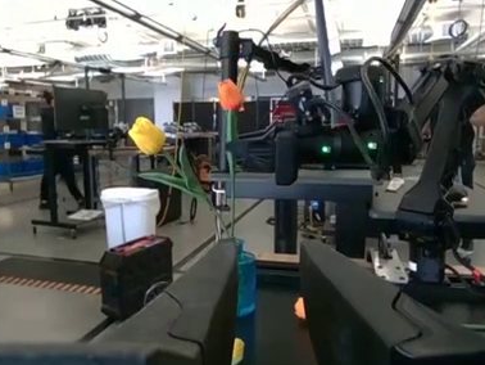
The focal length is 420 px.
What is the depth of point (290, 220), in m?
2.469
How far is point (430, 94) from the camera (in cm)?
62.7
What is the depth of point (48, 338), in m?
2.189
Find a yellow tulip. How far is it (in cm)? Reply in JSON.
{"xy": [146, 135], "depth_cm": 50.4}
